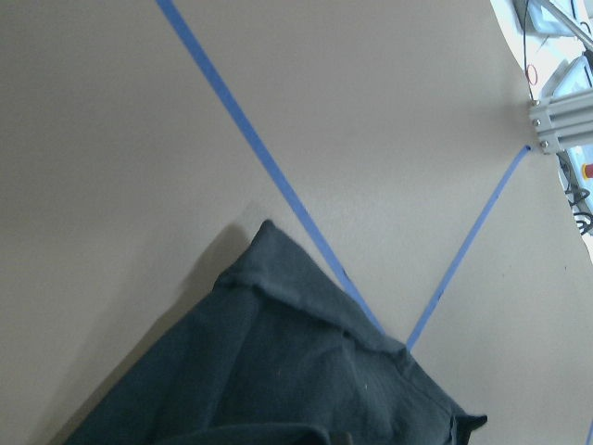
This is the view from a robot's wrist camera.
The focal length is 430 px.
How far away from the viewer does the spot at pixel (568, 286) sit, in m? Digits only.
0.597
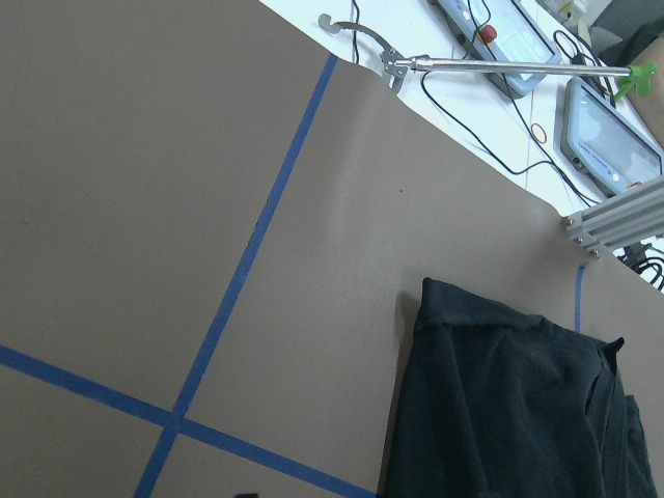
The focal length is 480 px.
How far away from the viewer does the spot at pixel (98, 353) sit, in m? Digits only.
0.309
